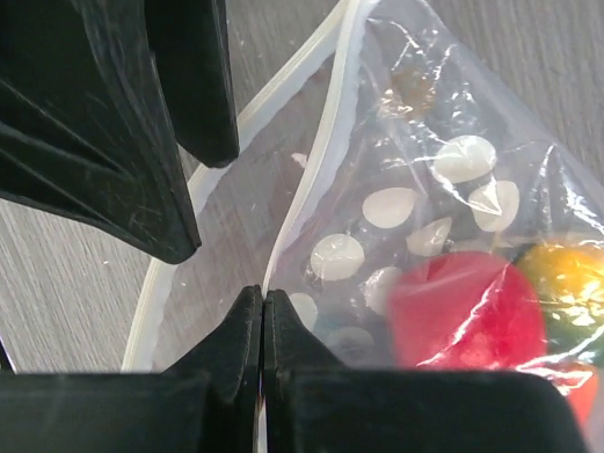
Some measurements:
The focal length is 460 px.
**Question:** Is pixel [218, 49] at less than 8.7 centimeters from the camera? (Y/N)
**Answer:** N

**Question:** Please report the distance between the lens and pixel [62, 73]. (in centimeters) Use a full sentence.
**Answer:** Along the camera's viewing axis, pixel [62, 73] is 9 centimeters out.

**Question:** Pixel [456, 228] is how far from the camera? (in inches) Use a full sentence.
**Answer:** Seen from the camera, pixel [456, 228] lies at a depth of 11 inches.

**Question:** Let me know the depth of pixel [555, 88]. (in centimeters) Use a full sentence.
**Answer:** In camera coordinates, pixel [555, 88] has a depth of 28 centimeters.

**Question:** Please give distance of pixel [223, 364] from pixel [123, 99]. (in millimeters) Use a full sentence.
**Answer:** A string stretched from pixel [223, 364] to pixel [123, 99] would measure 57 millimeters.

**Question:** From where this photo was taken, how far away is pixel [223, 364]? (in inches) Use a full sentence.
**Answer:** Relative to the camera, pixel [223, 364] sits at a depth of 3 inches.

